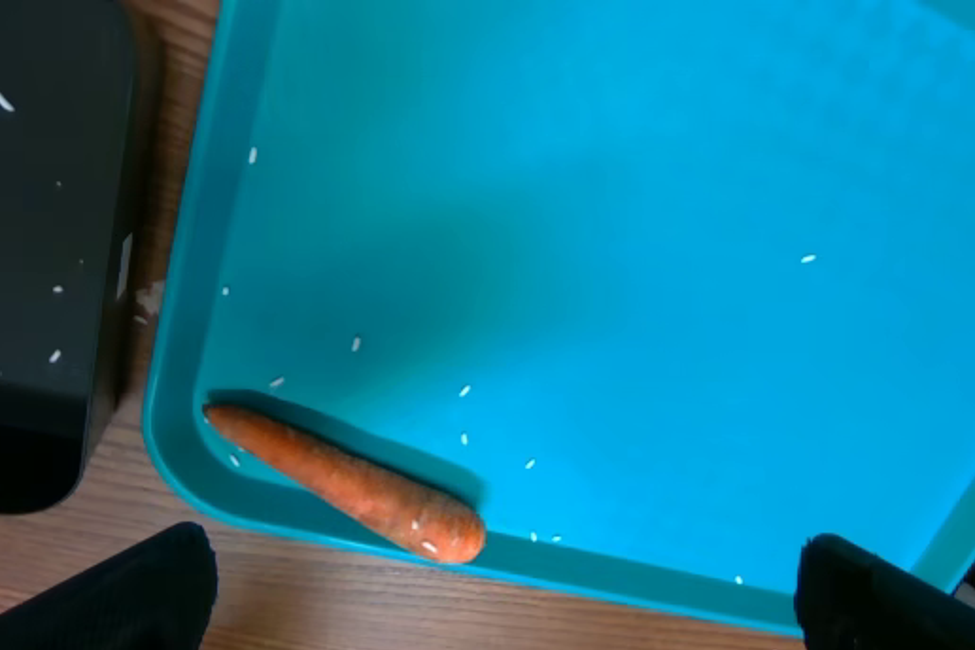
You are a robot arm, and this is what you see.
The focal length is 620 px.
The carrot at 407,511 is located 0.171 m from the end effector's fingertips.
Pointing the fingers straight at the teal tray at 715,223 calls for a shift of 0.086 m to the right and 0.005 m up.
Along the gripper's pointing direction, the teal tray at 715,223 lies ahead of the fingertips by 0.179 m.
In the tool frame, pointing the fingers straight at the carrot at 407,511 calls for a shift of 0.042 m to the left and 0.104 m down.
